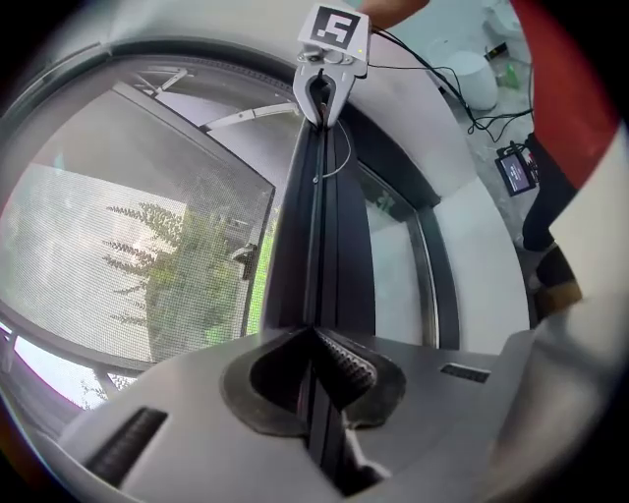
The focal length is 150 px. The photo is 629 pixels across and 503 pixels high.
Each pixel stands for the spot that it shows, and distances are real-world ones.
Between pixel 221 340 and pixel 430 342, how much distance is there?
76.1 centimetres

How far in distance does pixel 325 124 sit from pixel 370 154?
32.5 cm

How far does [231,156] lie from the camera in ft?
1.397

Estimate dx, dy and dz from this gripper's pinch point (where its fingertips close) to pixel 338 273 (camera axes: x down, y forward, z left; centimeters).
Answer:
(-3.3, 2.7, -1.5)

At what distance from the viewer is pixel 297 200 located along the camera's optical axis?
0.471ft

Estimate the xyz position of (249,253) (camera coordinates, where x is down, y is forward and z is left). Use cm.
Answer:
(0.9, 45.6, 20.8)

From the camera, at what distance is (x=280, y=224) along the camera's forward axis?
132 mm

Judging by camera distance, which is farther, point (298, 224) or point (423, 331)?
point (423, 331)

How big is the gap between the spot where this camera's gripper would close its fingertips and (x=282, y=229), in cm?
8.4

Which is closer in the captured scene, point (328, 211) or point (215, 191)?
point (328, 211)

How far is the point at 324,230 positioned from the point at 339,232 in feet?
0.057

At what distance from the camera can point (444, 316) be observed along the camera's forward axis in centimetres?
46.0

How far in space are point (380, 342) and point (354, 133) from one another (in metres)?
0.540

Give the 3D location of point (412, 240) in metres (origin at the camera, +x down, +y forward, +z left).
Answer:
(-0.056, 0.668, -0.492)

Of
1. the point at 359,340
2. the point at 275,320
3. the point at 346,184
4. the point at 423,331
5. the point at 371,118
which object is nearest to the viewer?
the point at 359,340

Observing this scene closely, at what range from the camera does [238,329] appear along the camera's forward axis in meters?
0.371

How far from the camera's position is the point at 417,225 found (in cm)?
66.4

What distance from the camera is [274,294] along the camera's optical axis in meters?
0.114

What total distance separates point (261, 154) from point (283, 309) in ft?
1.971

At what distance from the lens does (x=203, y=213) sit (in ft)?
1.239

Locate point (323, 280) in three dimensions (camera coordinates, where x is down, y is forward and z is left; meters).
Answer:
(0.025, 0.127, -0.009)

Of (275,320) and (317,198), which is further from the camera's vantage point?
(317,198)

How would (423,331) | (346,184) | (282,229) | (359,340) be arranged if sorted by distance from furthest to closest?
1. (423,331)
2. (346,184)
3. (282,229)
4. (359,340)

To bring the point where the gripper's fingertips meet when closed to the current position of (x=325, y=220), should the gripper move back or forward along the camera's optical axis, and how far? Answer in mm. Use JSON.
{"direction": "forward", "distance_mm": 36}

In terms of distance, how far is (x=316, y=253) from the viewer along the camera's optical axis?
0.133 m

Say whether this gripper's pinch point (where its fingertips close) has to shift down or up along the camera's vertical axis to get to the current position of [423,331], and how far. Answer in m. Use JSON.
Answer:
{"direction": "down", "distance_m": 0.290}

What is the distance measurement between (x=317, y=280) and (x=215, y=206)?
0.452m
